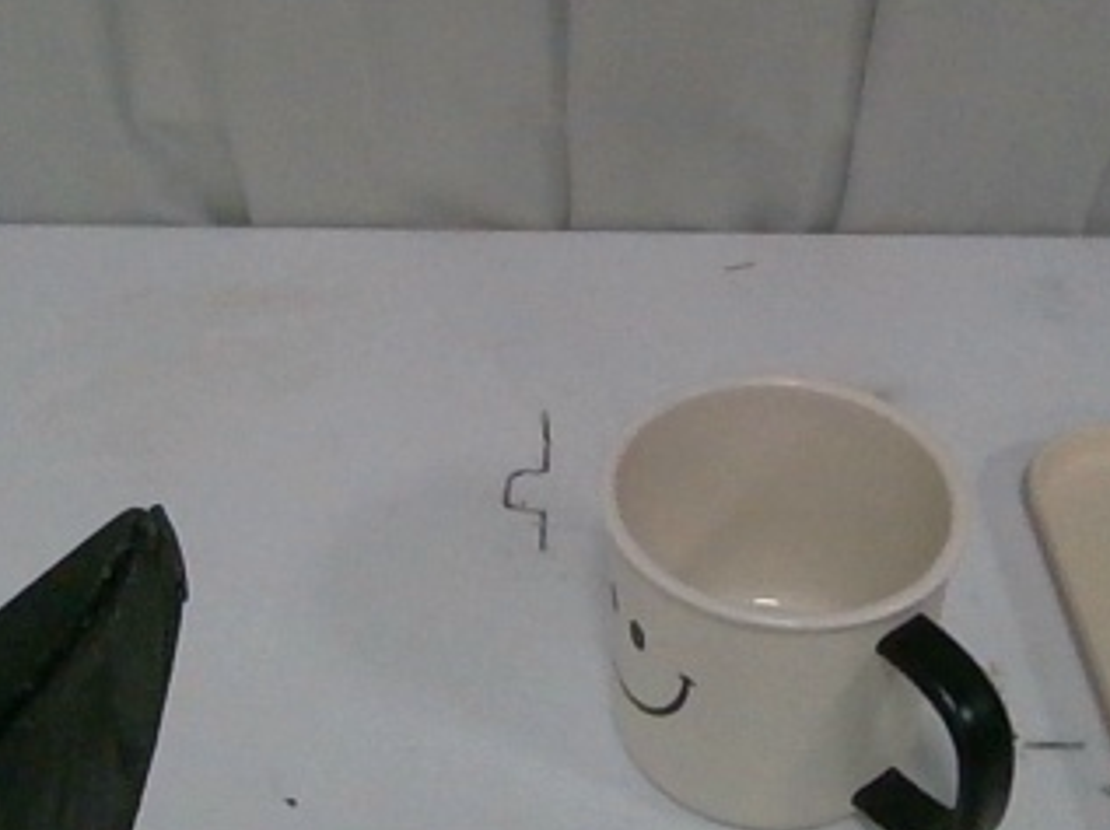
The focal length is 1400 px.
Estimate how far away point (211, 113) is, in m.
0.590
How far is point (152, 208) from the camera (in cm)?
62.5
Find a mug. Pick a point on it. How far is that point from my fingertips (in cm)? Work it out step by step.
Where the fingertips would meet: at (717, 521), depth ≈ 10.2 cm
Mug: at (786, 520), depth ≈ 41.5 cm
Forward = object depth - fingertip depth = 41.5 - 10.2 = 31.3 cm
Right of the fingertips ≈ 4.8 cm
Down from the fingertips ≈ 6.5 cm
Straight-line distance = √(forward² + right² + down²) = √(31.3² + 4.8² + 6.5²) = 32.3 cm
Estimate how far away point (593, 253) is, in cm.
61.5
